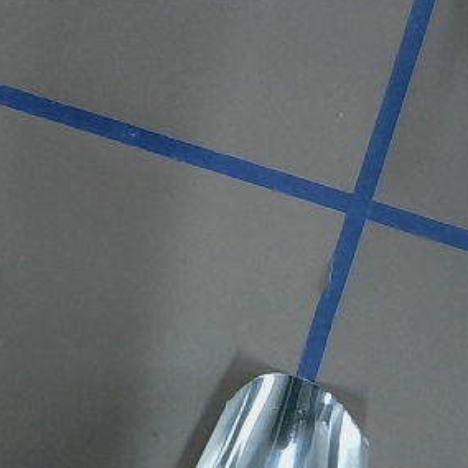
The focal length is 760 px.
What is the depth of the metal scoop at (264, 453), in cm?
36.8
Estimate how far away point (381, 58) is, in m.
0.38
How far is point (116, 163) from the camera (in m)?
0.38
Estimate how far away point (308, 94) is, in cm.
38.1
